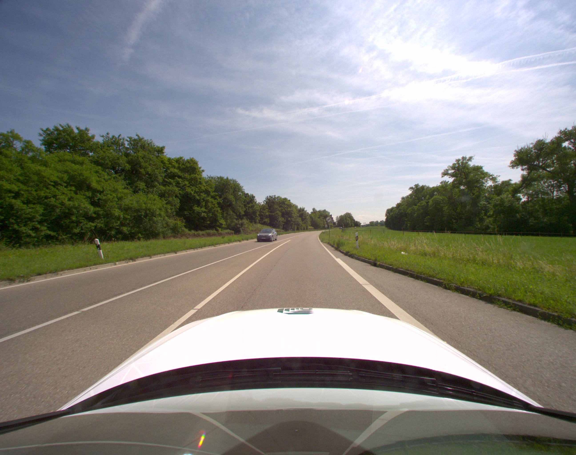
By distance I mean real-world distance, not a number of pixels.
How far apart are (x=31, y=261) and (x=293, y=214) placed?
67.7 m

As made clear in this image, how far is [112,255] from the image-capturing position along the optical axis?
1015 cm

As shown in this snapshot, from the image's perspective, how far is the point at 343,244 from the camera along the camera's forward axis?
572 inches

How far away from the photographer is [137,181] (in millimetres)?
22900

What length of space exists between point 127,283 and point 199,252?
855 centimetres

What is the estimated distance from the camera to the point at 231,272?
7497 millimetres

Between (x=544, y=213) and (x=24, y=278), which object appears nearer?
(x=24, y=278)

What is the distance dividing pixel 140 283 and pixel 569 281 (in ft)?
32.5

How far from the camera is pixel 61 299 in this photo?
4847 mm

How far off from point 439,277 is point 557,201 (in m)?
90.9

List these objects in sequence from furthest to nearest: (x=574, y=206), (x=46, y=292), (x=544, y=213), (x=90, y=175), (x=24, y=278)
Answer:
(x=544, y=213) → (x=574, y=206) → (x=90, y=175) → (x=24, y=278) → (x=46, y=292)

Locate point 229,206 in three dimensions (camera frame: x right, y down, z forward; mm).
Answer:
(-11904, -3766, 41233)

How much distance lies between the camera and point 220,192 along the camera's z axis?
1444 inches

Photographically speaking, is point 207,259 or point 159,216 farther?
point 159,216

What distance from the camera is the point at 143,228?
743 inches

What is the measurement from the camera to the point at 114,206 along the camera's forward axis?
16.2 meters

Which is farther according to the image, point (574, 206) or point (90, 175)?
point (574, 206)

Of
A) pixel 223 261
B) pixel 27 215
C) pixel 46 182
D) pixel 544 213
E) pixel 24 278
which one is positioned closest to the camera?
pixel 24 278

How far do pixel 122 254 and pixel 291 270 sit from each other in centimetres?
936

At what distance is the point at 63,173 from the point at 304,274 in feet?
61.4

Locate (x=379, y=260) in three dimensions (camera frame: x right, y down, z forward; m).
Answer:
(3.50, 1.36, 8.64)

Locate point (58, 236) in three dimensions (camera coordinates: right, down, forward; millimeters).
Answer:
(-14495, 657, 13387)

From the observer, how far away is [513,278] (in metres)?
4.80
